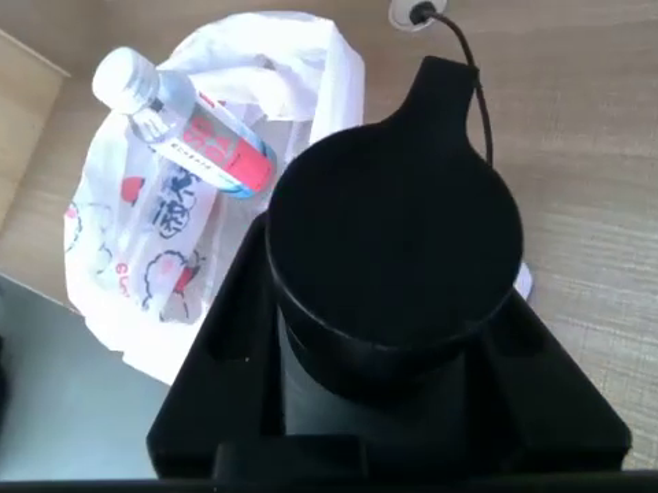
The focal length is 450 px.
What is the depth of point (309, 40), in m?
0.373
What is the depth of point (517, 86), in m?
0.359
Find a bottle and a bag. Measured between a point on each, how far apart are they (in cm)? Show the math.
Bottle: pixel (183, 123), depth: about 31.6 cm
Bag: pixel (155, 228), depth: about 45.8 cm
Offset in the image plane: about 9.7 cm
Depth offset = 45.8 - 31.6 = 14.2 cm
Straight-line distance = sqrt(offset in the image plane^2 + depth offset^2) = sqrt(9.7^2 + 14.2^2) = 17.2 cm
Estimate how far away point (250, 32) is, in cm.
40.1
